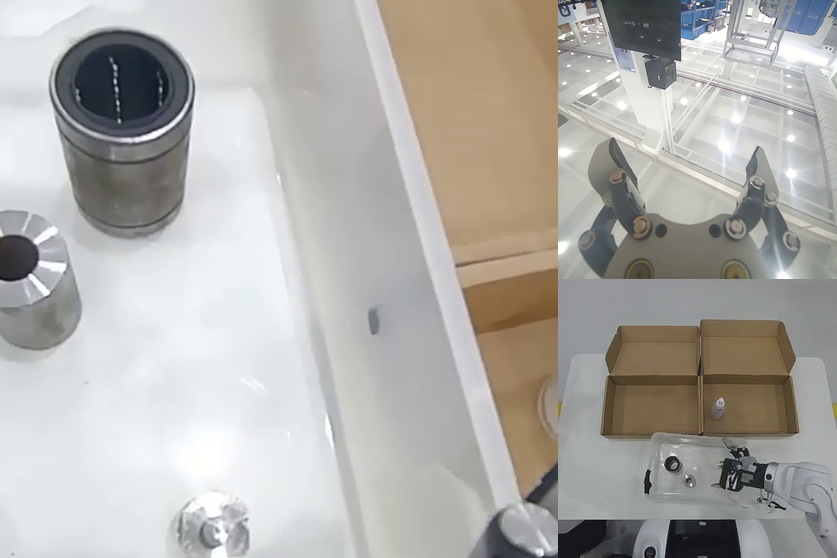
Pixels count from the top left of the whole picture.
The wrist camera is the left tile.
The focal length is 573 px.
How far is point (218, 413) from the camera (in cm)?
24.5
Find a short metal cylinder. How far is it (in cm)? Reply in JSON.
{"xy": [18, 277], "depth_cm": 21.0}
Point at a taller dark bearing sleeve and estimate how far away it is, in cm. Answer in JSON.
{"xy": [124, 135], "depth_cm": 19.5}
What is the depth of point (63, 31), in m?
0.243
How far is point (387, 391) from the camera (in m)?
0.206
